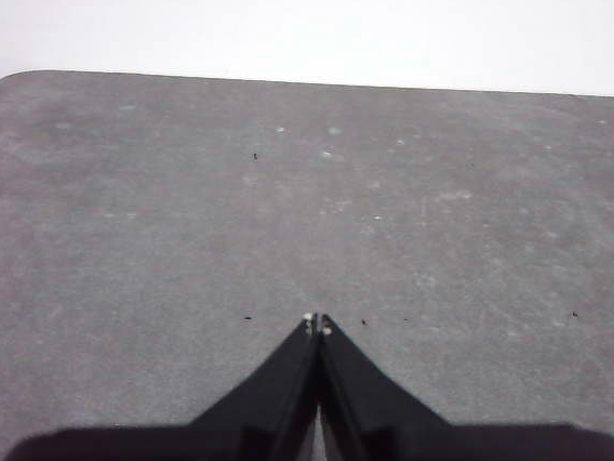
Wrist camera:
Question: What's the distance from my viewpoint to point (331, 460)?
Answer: approx. 10.7 centimeters

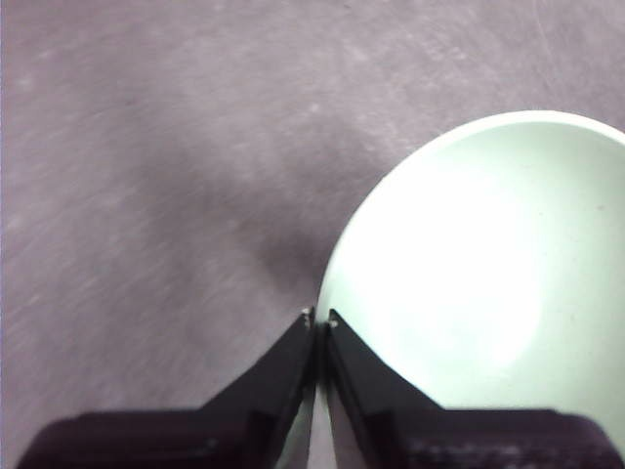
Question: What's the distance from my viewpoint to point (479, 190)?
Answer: approx. 15.9 centimeters

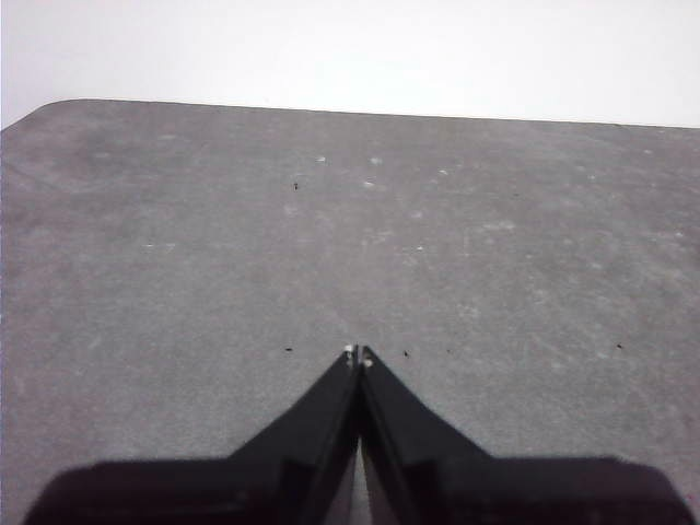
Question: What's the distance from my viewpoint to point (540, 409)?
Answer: approx. 28.5 centimeters

